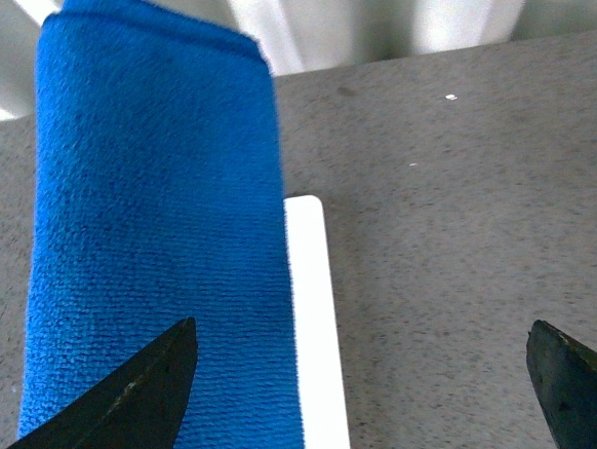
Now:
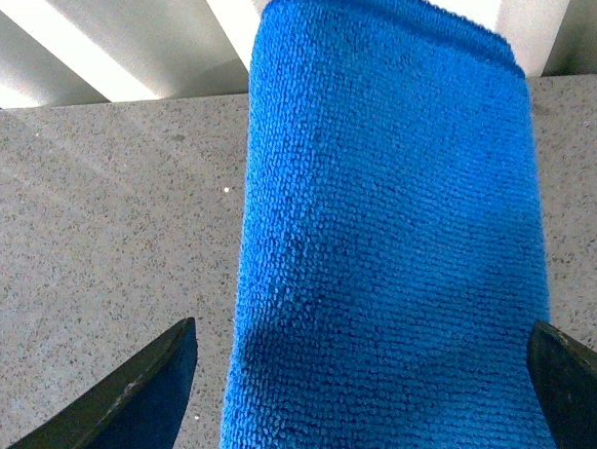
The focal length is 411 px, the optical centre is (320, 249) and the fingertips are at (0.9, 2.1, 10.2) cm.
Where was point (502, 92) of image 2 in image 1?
[244, 75]
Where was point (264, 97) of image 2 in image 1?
[40, 94]
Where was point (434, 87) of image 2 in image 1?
[182, 76]
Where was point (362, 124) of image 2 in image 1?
[117, 106]
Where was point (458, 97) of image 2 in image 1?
[204, 81]
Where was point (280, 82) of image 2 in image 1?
[50, 81]
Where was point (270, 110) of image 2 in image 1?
[44, 102]
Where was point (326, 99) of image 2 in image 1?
[86, 89]
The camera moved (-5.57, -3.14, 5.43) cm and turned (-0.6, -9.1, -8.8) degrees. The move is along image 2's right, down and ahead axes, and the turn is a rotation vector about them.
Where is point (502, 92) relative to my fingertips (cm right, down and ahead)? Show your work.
In image 1: (244, 75)
Lens distortion: small
Without the rotation = (244, 75) rotated by (0.6, 9.1, 8.8) degrees = (337, 67)
Parallax in x = 337 - 502 = -165 px
Pixels from centre = 337 - 320 = 17 px
Depth = (focal length · move right - pixels from centre · move ahead) / parallax = (411 · (-5.57) - 17 · 5.43) / (-165) = (-2289.27 - 92.31) / (-165) = -2381.58 / (-165) = 14.4 cm
Right of the camera = (x - centre x) · depth / focal length = (502 - 320) · 14.4 / 411 = 6.4 cm
Down from the camera = (y - centre y) · depth / focal length = (92 - 249) · 14.4 / 411 = -5.5 cm
From the fingertips = (right, down, depth) - fingertips = (6.4, -5.5, 14.4) - (0.9, 2.1, 10.2) = (5.5, -7.6, 4.2) cm
Between the fingers? no
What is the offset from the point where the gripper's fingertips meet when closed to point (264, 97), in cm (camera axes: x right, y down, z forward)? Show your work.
In image 1: (40, 94)
Lens distortion: small
Without the rotation = (40, 94) rotated by (0.6, 9.1, 8.8) degrees = (150, 69)
Parallax in x = 150 - 264 = -114 px
Pixels from centre = 150 - 320 = -170 px
Depth = (focal length · move right - pixels from centre · move ahead) / parallax = (411 · (-5.57) - (-170) · 5.43) / (-114) = (-2289.27 - (-923.1)) / (-114) = -1366.17 / (-114) = 12.0 cm
Right of the camera = (x - centre x) · depth / focal length = (264 - 320) · 12.0 / 411 = -1.6 cm
Down from the camera = (y - centre y) · depth / focal length = (97 - 249) · 12.0 / 411 = -4.4 cm
From the fingertips = (right, down, depth) - fingertips = (-1.6, -4.4, 12.0) - (0.9, 2.1, 10.2) = (-2.5, -6.5, 1.8) cm
Between the fingers? no
